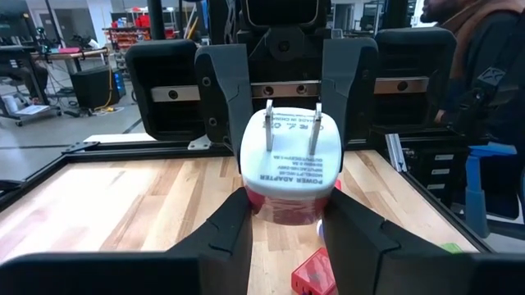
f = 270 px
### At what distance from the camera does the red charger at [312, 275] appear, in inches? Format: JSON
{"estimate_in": 11.3}

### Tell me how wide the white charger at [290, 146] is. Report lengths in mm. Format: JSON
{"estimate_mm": 30}

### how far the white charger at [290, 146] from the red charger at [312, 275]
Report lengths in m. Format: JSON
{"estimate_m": 0.252}

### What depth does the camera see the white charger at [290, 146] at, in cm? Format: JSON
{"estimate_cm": 8.0}

